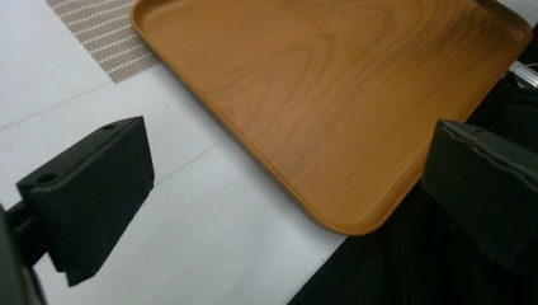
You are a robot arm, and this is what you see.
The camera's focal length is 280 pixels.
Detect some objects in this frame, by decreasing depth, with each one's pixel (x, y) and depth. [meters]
brown wooden tray: [341, 102]; 0.232 m
beige woven placemat: [103, 27]; 0.232 m

